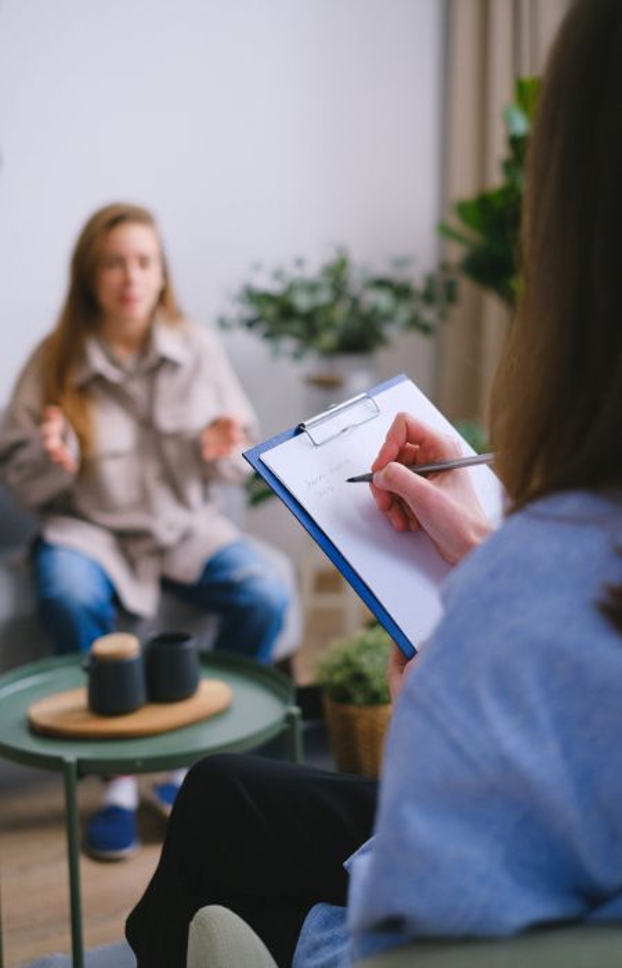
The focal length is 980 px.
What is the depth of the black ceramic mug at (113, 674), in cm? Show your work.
Edge pixels: (116, 632), (116, 716)
Real span ≈ 12.6 cm
Span in the image = 716 - 632 = 84 px
Depth = focal length × real span / span in the image = 980 × 12.6 / 84 = 147.0 cm
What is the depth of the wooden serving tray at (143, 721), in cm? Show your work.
Edge pixels: (27, 719), (232, 703)
Real span ≈ 30.9 cm
Span in the image = √((232 - 27)² + (719 - 703)²) = 206 px
Depth = focal length × real span / span in the image = 980 × 30.9 / 206 = 147.0 cm
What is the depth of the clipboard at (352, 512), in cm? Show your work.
Edge pixels: (252, 448), (417, 652)
Real span ≈ 23.3 cm
Span in the image = √((417 - 252)² + (652 - 448)²) = 262 px
Depth = focal length × real span / span in the image = 980 × 23.3 / 262 = 87.2 cm
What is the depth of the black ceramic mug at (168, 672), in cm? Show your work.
Edge pixels: (172, 632), (172, 703)
Real span ≈ 11.1 cm
Span in the image = 703 - 632 = 71 px
Depth = focal length × real span / span in the image = 980 × 11.1 / 71 = 153.2 cm
